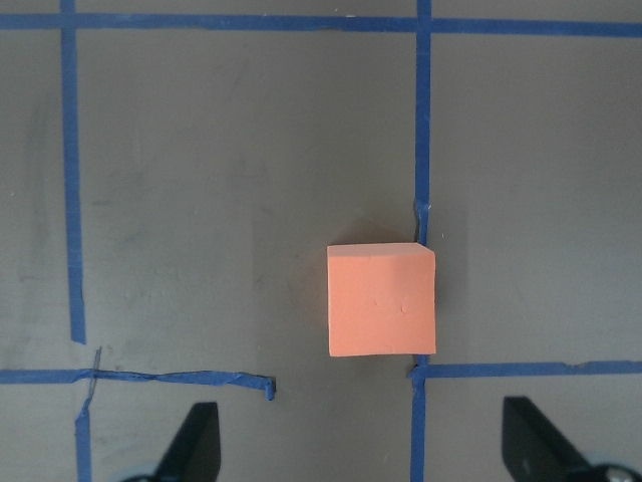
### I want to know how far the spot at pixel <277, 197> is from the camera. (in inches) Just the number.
12.4

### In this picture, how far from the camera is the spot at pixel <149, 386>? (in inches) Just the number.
12.8

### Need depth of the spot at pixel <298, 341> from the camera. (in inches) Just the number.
12.8

